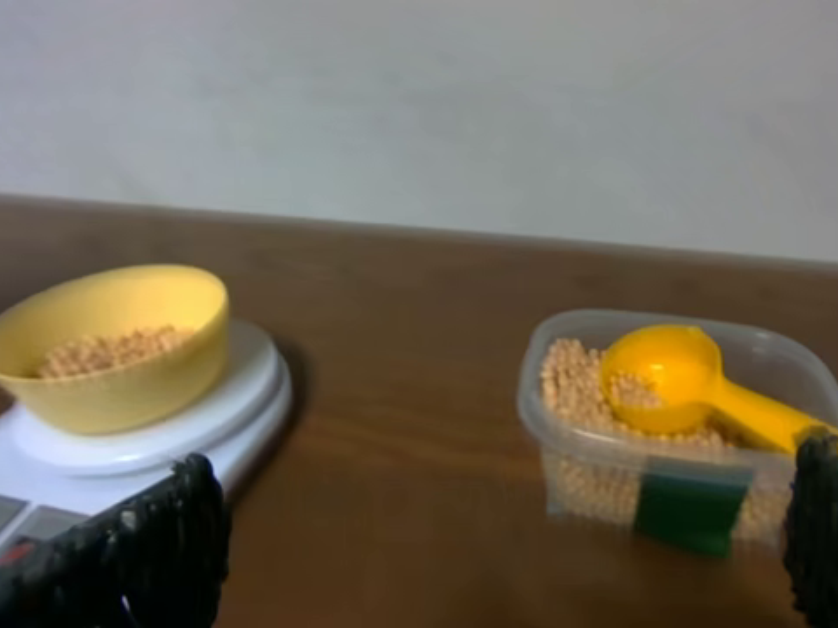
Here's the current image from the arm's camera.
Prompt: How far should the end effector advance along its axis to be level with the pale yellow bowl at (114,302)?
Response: Approximately 24.3 cm.

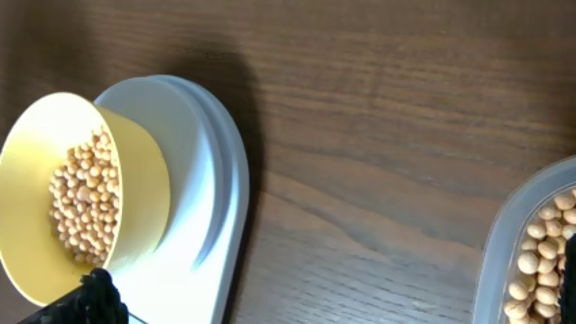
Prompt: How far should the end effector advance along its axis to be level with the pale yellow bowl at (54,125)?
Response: Approximately 17.6 cm.

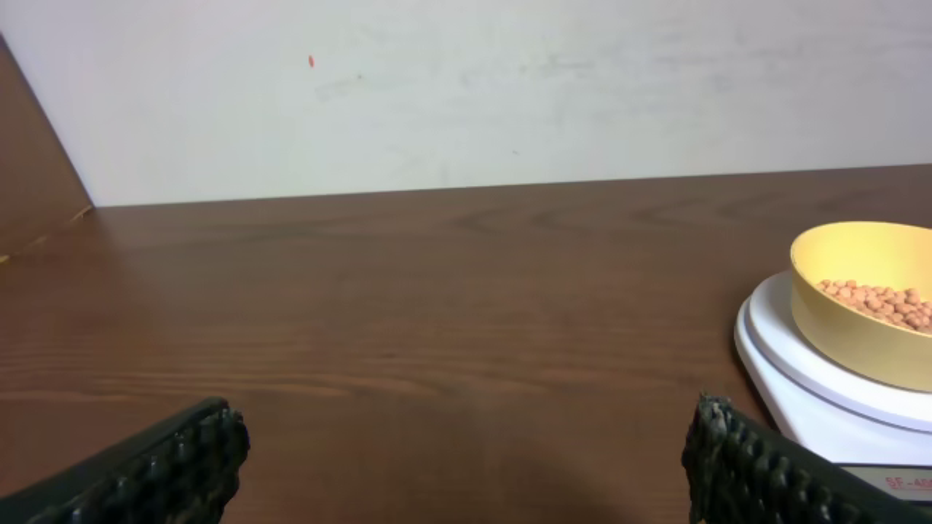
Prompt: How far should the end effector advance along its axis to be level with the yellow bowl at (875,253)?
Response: Approximately 20.5 cm.

